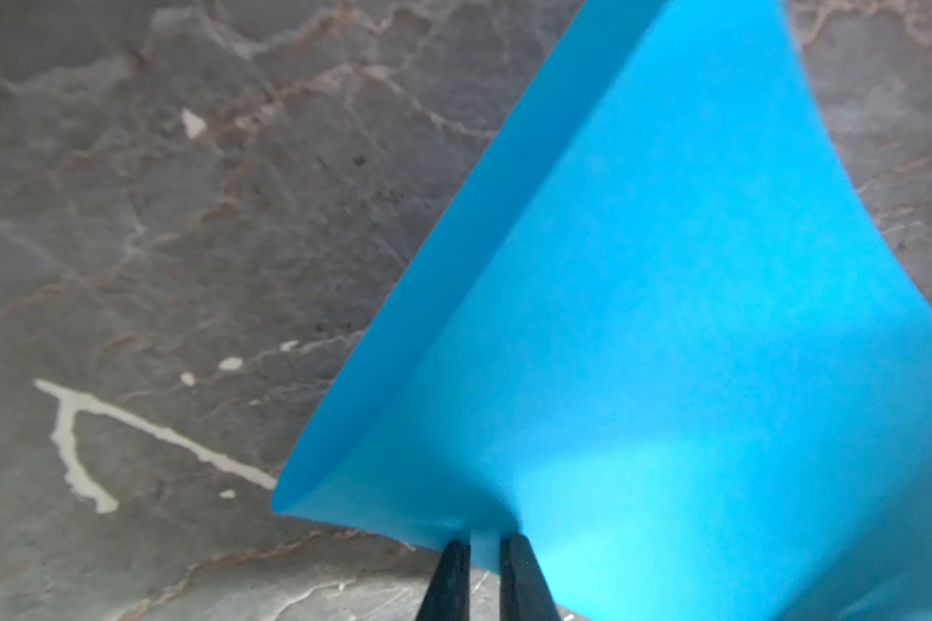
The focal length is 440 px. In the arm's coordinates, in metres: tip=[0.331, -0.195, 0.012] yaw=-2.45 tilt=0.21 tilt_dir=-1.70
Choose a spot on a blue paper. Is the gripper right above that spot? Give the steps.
Blue paper: pixel (658, 371)
Going straight down, the gripper lands at: (481, 570)
Error right in the picture ≈ 0.034 m
Error up in the picture ≈ 0.042 m
Picture right, in the arm's axes = (cos(yaw), sin(yaw)) = (cos(-2.45), sin(-2.45)) = (-0.770, -0.638)
Picture up, in the arm's axes = (-sin(yaw), cos(yaw)) = (0.638, -0.770)
Move = error right × picture right + error up × picture up = 0.034 × (-0.770, -0.638) + 0.042 × (0.638, -0.770) = (0.001, -0.054) m
New position = tip + move = (0.331, -0.195) + (0.001, -0.054) = (0.332, -0.249) m
Length of the move = √(0.001² + (-0.054)²) = 0.054 m
Lined up (within 0.02 m)? 0.054 ≥ 0.02, so no
